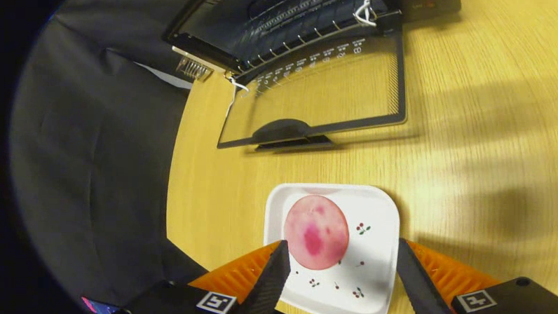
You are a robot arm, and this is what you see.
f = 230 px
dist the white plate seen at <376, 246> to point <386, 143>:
104 millimeters
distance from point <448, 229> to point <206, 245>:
376 millimeters
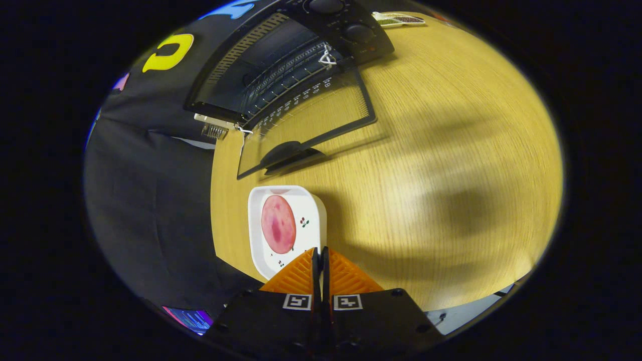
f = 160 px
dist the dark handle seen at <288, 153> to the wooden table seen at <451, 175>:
181 millimeters
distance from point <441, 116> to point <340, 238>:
196 millimeters
